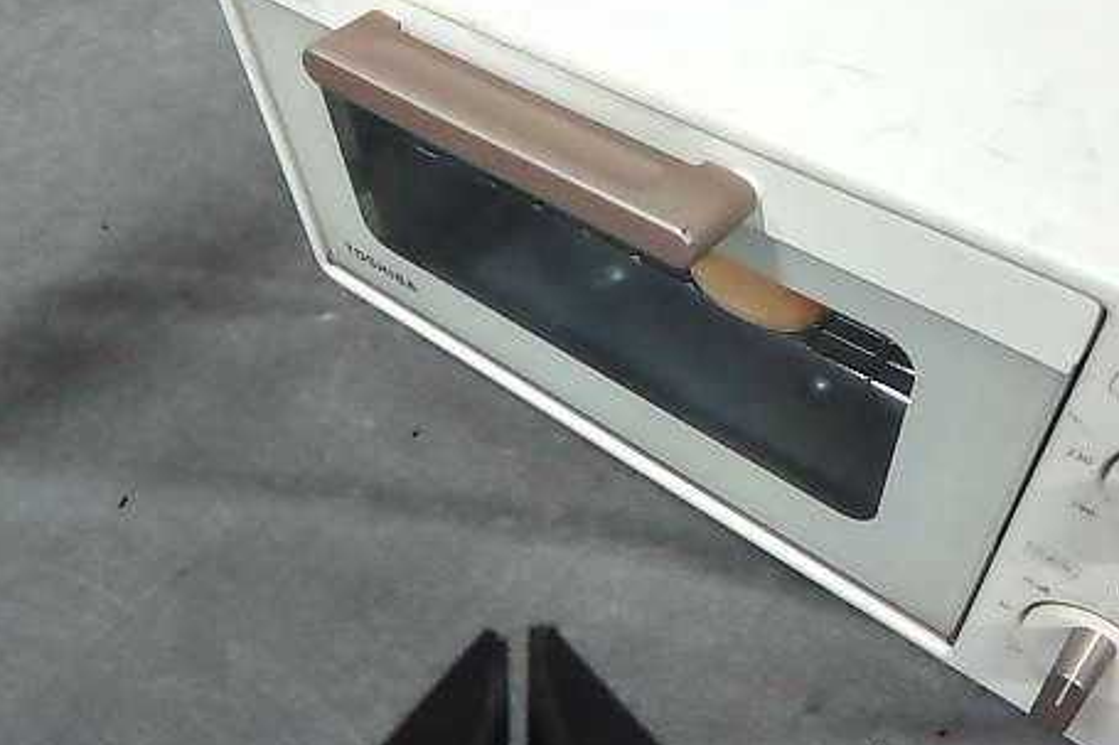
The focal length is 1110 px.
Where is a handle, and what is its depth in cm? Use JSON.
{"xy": [657, 205], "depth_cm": 26.4}
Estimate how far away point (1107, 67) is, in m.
0.255
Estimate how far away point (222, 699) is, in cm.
40.7
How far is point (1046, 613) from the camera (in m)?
0.302
